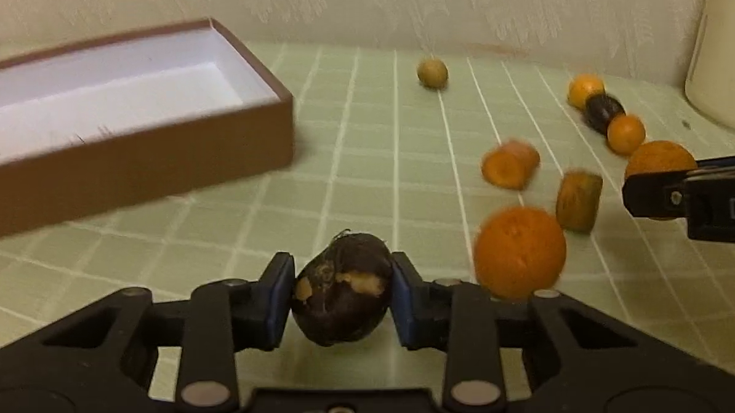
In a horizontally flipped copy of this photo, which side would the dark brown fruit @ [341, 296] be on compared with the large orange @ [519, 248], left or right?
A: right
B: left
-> A
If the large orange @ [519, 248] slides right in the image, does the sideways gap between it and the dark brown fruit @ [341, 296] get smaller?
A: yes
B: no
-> B
